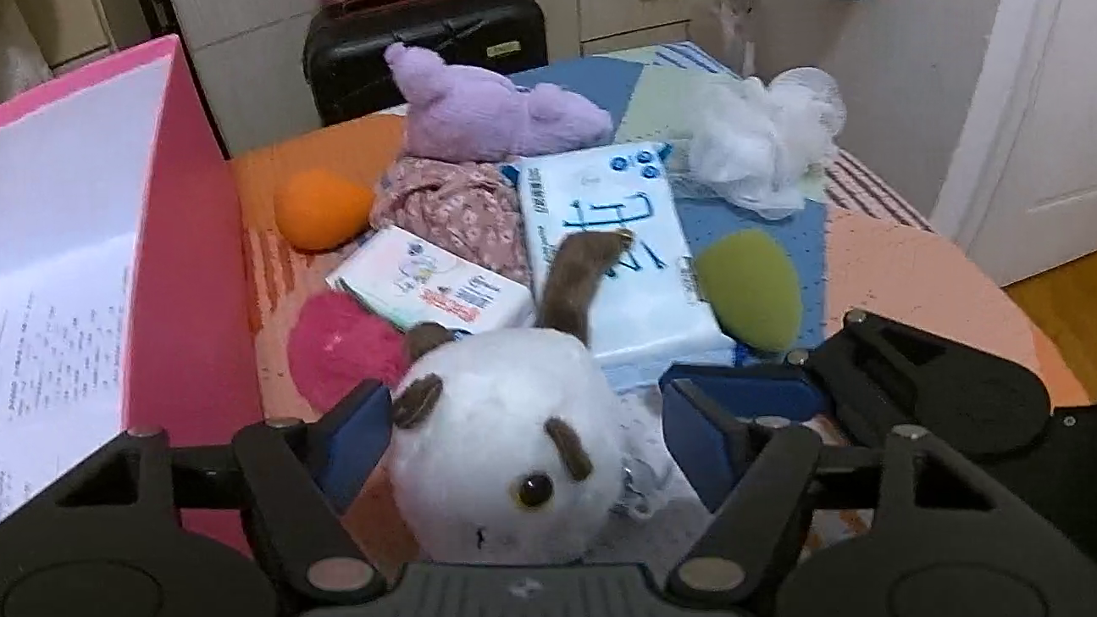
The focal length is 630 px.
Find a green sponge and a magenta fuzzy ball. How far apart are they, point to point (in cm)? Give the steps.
Green sponge: at (752, 289), depth ≈ 23.6 cm
Magenta fuzzy ball: at (337, 348), depth ≈ 21.0 cm
Difference across the image ≈ 15.5 cm
Depth difference = 23.6 - 21.0 = 2.6 cm
Total distance = √(difference across the image² + depth difference²) = √(15.5² + 2.6²) = 15.7 cm
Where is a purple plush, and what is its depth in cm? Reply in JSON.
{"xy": [498, 111], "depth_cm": 29.0}
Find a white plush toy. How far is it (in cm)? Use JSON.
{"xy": [506, 441], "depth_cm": 15.4}
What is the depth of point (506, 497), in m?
0.15
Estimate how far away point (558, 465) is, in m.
0.16
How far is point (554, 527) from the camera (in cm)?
15.6
